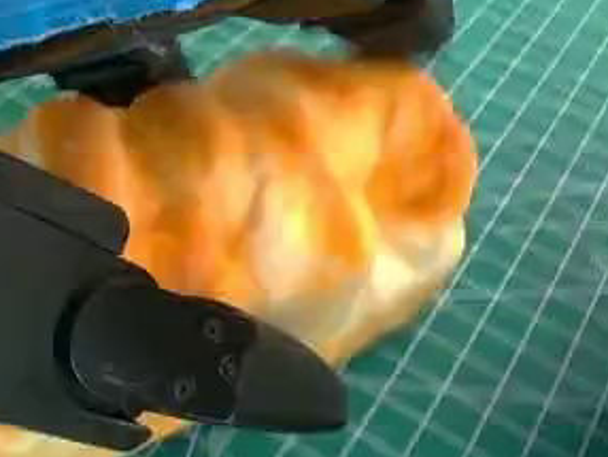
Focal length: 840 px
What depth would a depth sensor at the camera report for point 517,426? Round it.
Looks like 0.17 m.
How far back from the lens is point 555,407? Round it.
0.17 m from the camera.
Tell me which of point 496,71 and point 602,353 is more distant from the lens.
Probably point 496,71.
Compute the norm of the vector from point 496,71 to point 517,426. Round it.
Best guess: 0.11 m.
